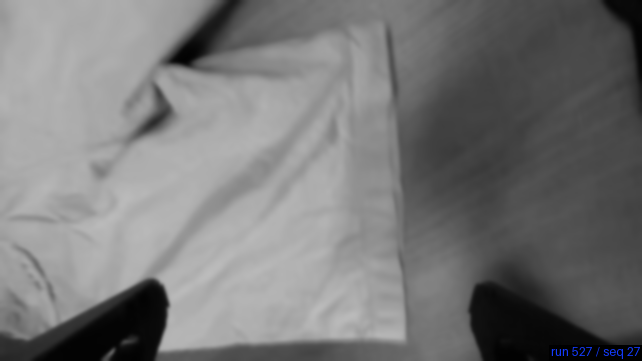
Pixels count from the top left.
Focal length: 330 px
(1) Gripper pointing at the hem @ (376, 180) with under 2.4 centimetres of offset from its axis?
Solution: nope
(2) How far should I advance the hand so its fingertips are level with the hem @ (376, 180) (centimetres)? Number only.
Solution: 16.1
